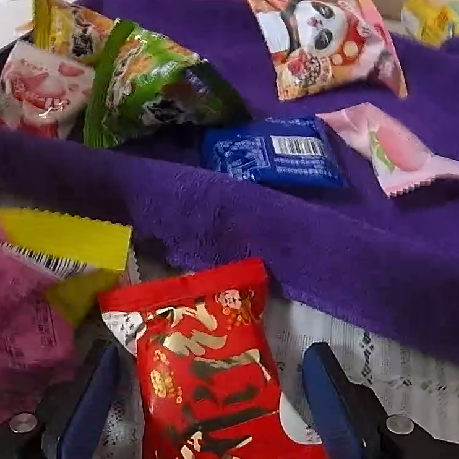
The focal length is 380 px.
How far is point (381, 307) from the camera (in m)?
0.113
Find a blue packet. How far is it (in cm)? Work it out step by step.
Location: (283, 153)
Edge pixels: (201, 154), (332, 152)
Size in the image = sqrt((332 - 201)**2 + (154 - 152)**2) = 131 px
Real size ~ 5.7 cm
Distance from the camera = focal length * real size / size in the image = 380 * 5.7 / 131 = 16.5 cm
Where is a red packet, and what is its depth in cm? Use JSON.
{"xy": [224, 432], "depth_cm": 9.2}
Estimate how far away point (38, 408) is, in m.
0.077
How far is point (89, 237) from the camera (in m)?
0.115
